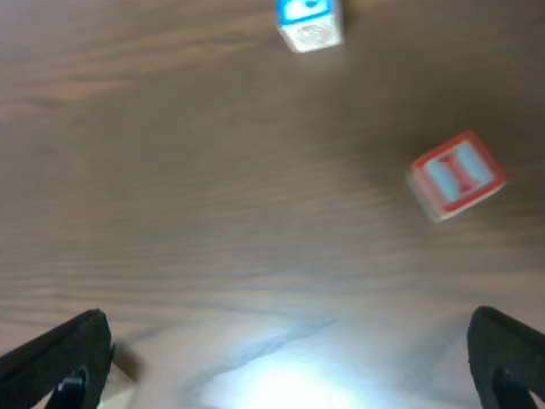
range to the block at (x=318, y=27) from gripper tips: 7.0 in
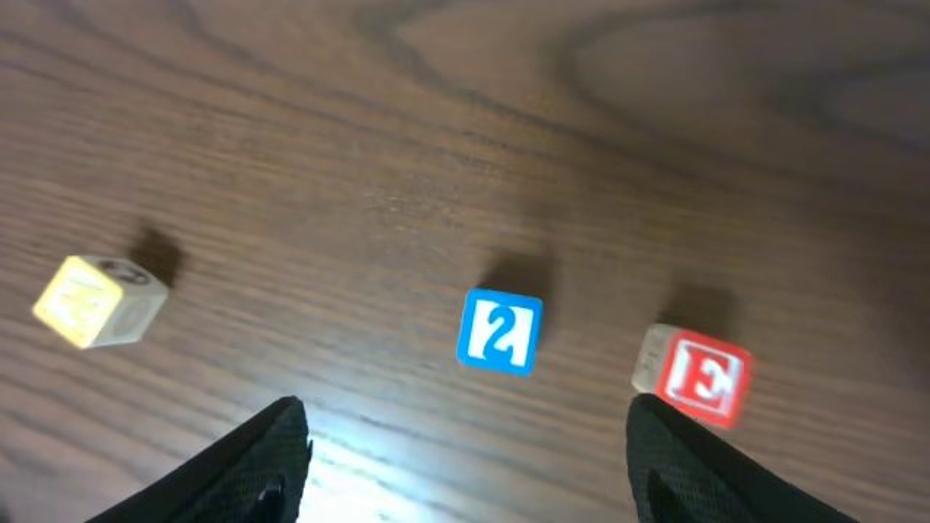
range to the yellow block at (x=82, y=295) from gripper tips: 7.4 in
